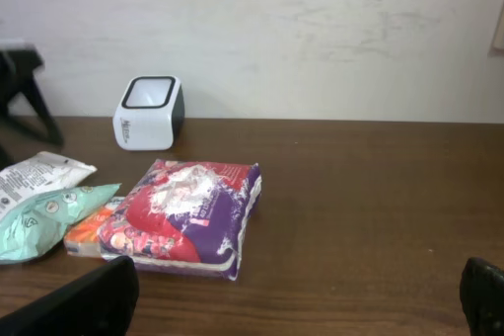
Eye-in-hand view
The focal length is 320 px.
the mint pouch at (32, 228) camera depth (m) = 0.286
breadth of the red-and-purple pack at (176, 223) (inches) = 4.7
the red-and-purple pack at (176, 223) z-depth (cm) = 27.6
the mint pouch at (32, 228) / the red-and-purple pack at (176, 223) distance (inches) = 5.3
